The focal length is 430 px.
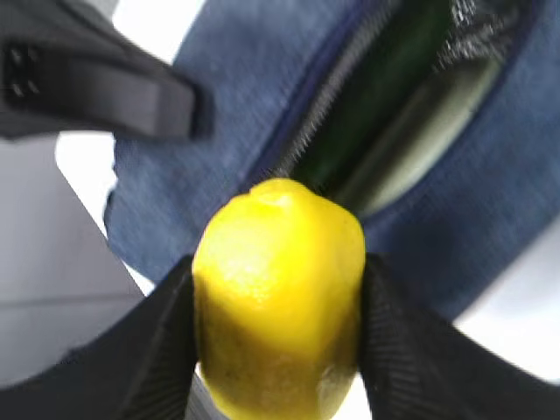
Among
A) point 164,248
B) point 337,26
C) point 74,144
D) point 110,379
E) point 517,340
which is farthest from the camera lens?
point 74,144

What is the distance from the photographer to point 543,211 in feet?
0.465

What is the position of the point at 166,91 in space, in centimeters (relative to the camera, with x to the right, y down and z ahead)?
(-4.3, -3.8, 16.0)

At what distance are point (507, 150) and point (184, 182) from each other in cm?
11.9

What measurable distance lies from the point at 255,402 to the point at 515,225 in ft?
0.337

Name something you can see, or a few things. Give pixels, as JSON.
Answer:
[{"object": "dark green cucumber", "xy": [371, 101]}]

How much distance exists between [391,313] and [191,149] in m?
0.109

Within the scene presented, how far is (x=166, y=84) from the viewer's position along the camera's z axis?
6.26 inches

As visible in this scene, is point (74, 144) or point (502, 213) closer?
point (502, 213)

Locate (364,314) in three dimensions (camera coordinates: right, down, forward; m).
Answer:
(0.021, 0.031, 0.112)

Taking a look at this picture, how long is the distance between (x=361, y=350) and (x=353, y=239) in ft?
0.102

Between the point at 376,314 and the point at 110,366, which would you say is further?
the point at 376,314

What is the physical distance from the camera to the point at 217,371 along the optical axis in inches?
4.14

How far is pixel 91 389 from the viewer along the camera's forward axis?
0.063 m

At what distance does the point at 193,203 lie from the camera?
0.582ft

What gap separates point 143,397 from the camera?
0.073 meters

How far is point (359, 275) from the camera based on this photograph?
11.0cm

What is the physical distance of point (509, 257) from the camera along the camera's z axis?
0.148 m
